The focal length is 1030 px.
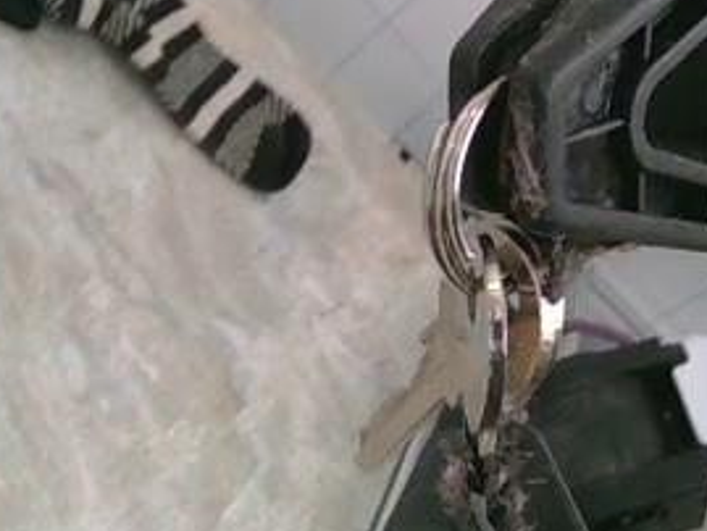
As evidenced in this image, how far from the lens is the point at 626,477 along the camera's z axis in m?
0.409

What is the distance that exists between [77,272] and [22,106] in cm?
8.9

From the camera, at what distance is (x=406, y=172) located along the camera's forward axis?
0.678 meters

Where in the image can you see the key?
(424, 406)

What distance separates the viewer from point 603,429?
0.423 meters

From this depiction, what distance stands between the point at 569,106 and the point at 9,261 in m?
0.392

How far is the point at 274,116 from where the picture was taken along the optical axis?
1.931 feet

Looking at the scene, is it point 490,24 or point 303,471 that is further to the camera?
point 303,471

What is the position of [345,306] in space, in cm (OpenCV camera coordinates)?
(-0.3, 2.1, 56.6)

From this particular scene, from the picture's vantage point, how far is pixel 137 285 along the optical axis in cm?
48.1

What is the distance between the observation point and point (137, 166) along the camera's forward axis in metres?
0.519

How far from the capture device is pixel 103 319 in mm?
459

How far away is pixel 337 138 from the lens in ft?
2.121

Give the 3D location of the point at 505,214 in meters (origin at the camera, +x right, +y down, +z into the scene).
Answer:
(0.013, -0.004, 0.088)

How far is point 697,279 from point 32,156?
0.498 meters

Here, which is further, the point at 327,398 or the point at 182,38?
the point at 182,38

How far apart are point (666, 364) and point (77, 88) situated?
1.019ft

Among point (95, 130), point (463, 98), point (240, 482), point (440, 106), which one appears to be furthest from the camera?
point (440, 106)
